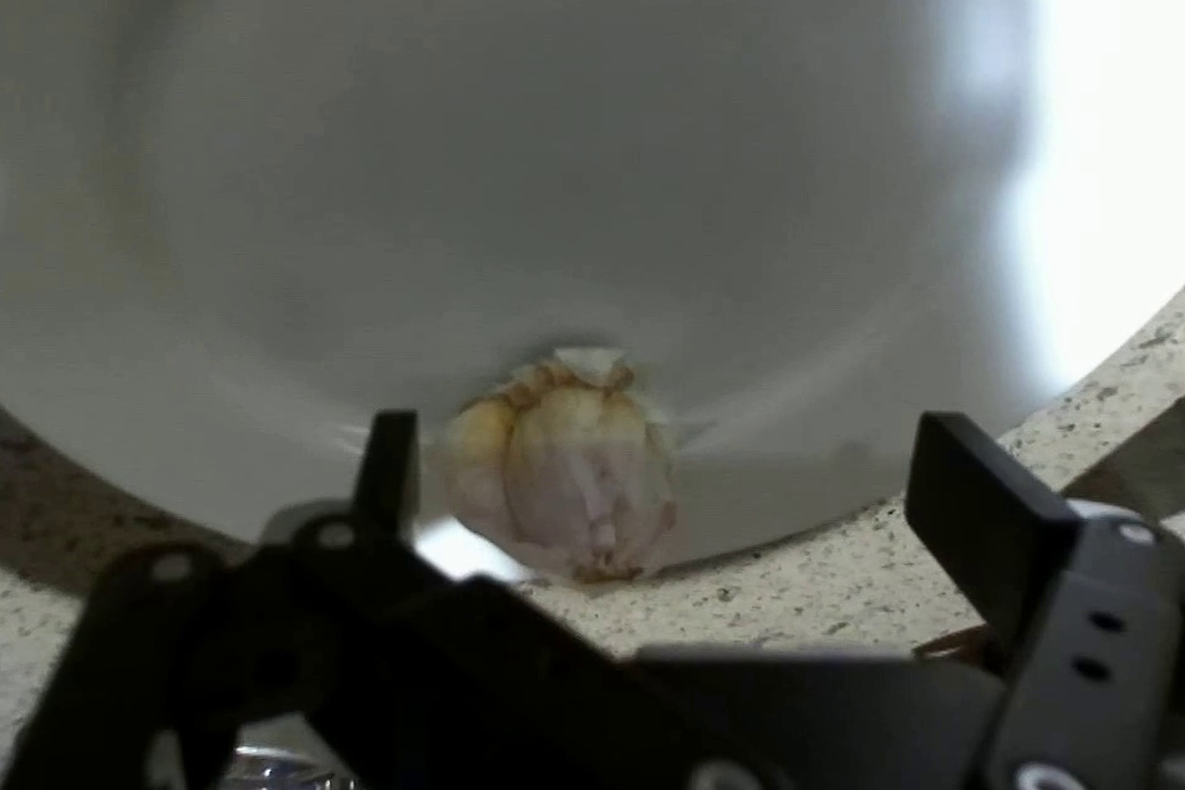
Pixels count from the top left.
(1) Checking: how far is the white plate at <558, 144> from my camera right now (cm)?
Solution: Roughly 15.1 centimeters from the viewpoint.
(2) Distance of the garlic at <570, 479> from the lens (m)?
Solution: Estimated at 0.179 meters.
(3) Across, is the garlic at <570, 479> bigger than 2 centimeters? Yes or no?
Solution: Yes.
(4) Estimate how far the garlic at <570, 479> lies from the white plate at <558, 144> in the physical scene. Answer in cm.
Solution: They're about 6.6 centimeters apart.
